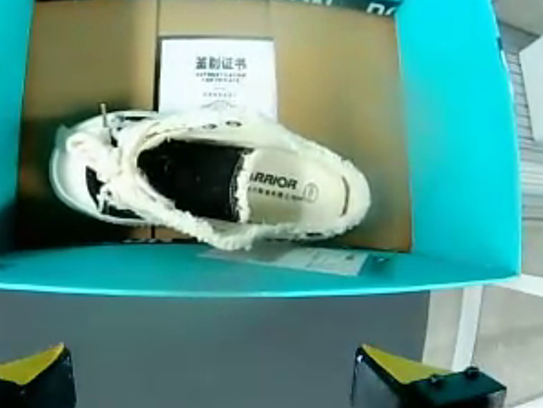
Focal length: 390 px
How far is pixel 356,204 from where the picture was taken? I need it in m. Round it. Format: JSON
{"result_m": 0.31}
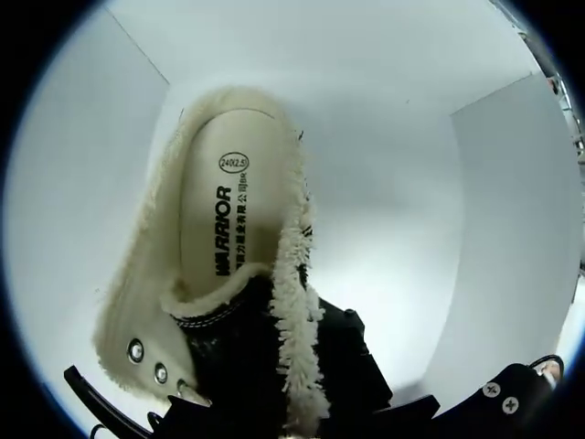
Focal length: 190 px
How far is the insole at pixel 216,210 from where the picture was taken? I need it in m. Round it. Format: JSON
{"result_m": 0.11}
